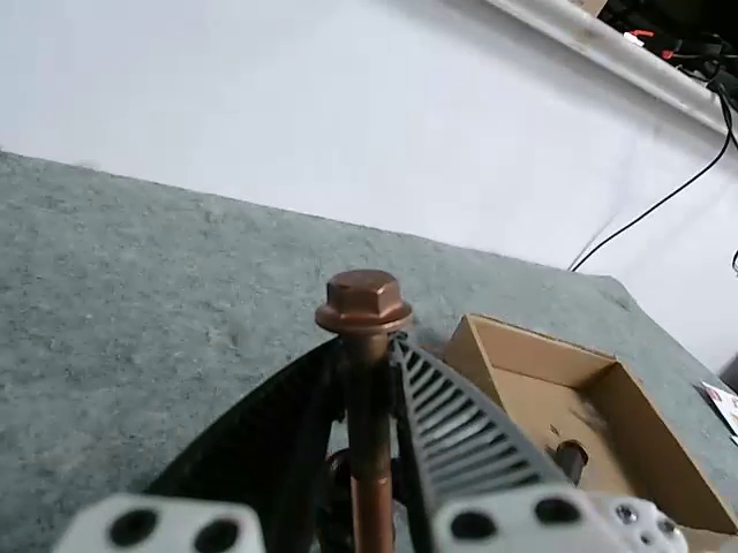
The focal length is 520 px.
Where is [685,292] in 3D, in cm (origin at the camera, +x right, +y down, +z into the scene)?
(52.5, 2.8, 86.8)

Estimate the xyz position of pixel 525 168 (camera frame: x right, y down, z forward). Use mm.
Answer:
(181, -124, 606)

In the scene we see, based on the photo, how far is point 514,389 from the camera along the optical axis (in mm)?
420

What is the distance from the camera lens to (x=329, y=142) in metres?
0.489

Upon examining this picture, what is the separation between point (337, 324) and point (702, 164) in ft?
2.589

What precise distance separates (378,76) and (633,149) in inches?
14.73

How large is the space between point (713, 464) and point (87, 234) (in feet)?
1.810

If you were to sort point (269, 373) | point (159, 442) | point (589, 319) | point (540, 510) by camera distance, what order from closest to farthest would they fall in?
1. point (540, 510)
2. point (159, 442)
3. point (269, 373)
4. point (589, 319)

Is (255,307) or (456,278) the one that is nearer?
(255,307)

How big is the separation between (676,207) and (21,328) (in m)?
0.781

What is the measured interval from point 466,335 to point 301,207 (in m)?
0.222

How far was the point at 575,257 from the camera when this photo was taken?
0.732 meters

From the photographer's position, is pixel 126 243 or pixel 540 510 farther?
pixel 126 243

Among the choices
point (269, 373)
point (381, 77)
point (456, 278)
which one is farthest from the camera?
point (456, 278)

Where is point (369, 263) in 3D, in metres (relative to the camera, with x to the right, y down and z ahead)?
(0.000, -0.012, 0.510)

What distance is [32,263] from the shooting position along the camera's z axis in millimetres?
307

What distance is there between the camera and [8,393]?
0.229 m

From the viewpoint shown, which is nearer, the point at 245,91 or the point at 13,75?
the point at 13,75

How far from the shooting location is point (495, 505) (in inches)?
3.09

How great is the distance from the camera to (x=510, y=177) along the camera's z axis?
1.984ft

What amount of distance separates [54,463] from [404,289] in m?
0.330

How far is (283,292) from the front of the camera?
1.308 feet

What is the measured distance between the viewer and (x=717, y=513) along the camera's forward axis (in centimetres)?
32.4
